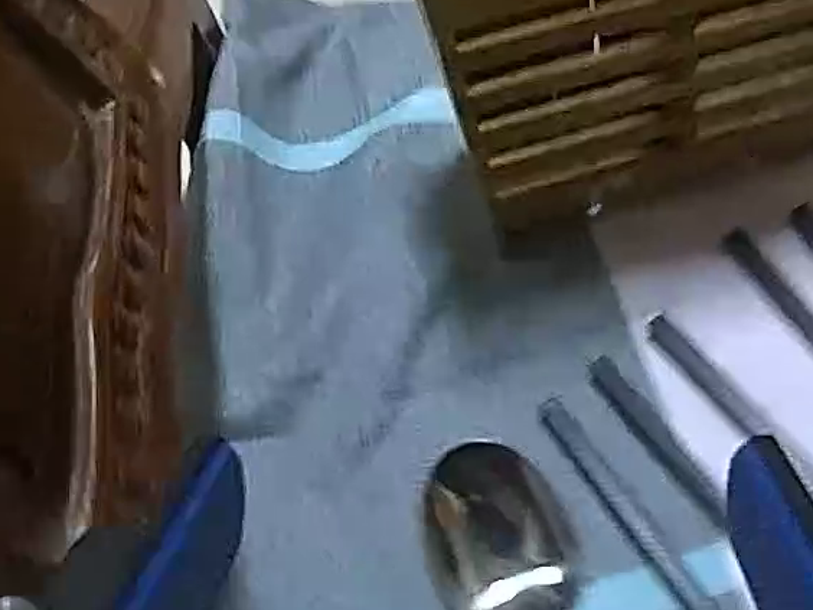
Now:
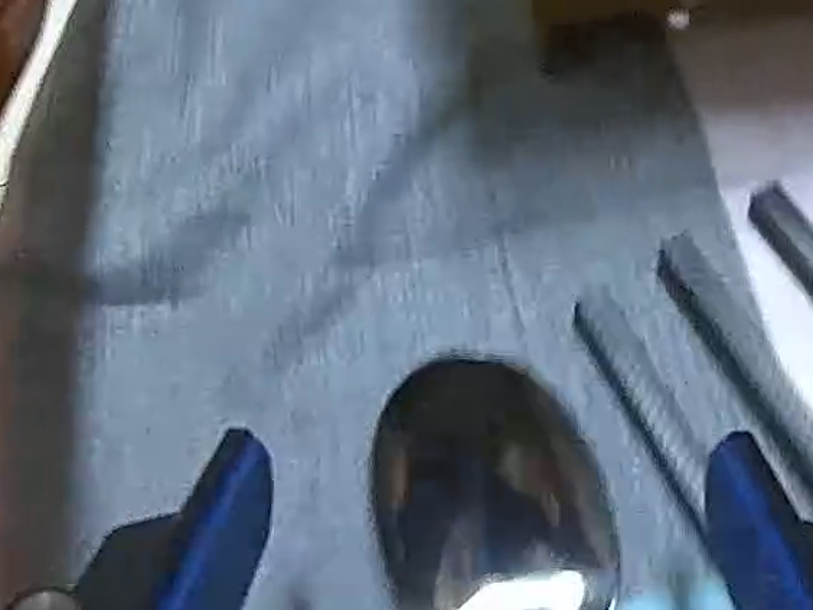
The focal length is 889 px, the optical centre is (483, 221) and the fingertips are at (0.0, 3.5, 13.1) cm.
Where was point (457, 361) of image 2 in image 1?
[467, 447]
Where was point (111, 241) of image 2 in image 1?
[232, 400]
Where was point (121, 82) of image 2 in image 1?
[220, 293]
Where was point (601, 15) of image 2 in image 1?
[538, 218]
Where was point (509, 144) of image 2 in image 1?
[487, 310]
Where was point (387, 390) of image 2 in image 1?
[426, 472]
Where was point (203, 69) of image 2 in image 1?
[274, 278]
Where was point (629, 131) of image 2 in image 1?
[565, 290]
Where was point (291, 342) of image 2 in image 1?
[360, 451]
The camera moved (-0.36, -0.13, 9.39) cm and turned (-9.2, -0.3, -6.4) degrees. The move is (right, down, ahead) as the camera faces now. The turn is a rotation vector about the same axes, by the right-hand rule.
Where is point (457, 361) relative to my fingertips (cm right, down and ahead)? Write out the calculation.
Match in image 1: (467, 447)
Lens distortion: too large to triangulate
Depth by eye ≈ 15.6 cm
Right of the camera = (x − centre x) × depth ÷ focal length = (457 − 483) × 15.6 ÷ 889 = -0.5 cm
Down from the camera = (y − centre y) × depth ÷ focal length = (361 − 221) × 15.6 ÷ 889 = 2.5 cm
From the fingertips = (right, down, depth) − fingertips = (-0.5, 2.5, 15.6) − (0.0, 3.5, 13.1) = (-0.5, -1.0, 2.5) cm
Between the fingers? no
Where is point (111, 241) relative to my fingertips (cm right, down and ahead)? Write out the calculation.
Match in image 1: (232, 400)
Lens distortion: large, but it mostly cancels out here
Corrected for the turn = (232, 400) rotated by (9.2, 0.3, 6.4) degrees = (231, 227)
Disparity in x = 231 − 111 = 120 px
Pixels from centre = 231 − 483 = -252 px
Depth = (focal length × move right − pixels from centre × move ahead) ÷ disparity = (889 × (-0.36) − (-252) × 9.39) ÷ 120 = (-320.04 − (-2366.28)) ÷ 120 = 2046.24 ÷ 120 = 17.1 cm
Right of the camera ≈ -7.6 cm
Down from the camera ≈ 0.4 cm
From the fingertips = (right, down, depth) − fingertips = (-7.6, 0.4, 17.1) − (0.0, 3.5, 13.1) = (-7.6, -3.1, 4.0) cm
Between the fingers? no
